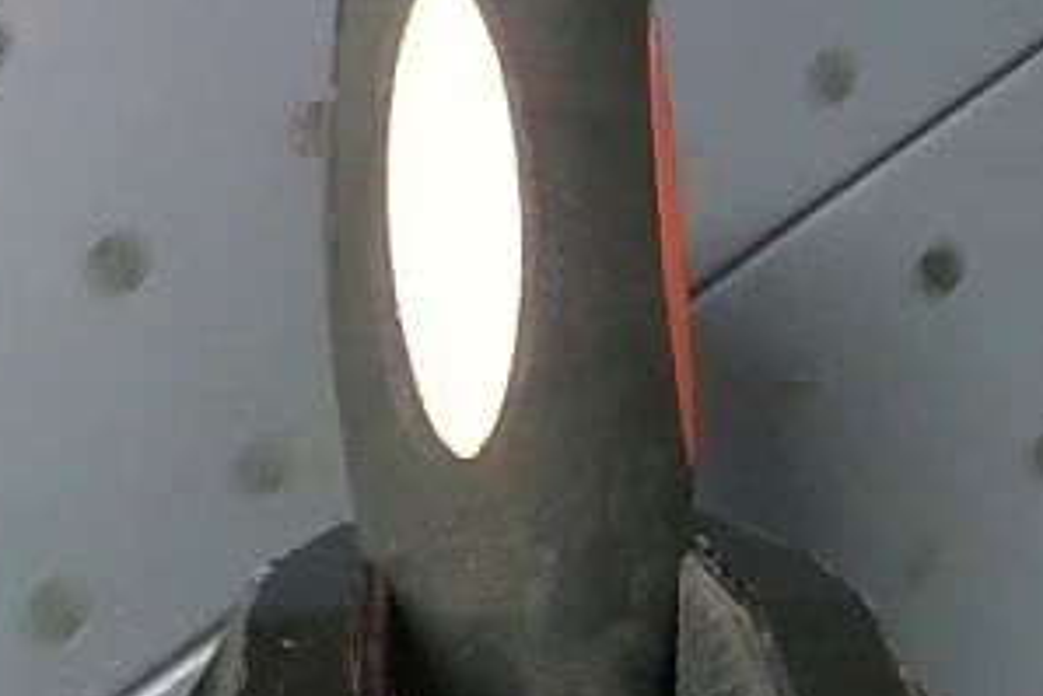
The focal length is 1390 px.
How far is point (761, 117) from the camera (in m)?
0.165
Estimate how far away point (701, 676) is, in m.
0.086
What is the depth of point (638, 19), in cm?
9.4
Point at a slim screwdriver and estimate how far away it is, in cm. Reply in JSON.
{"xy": [502, 194], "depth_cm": 8.7}
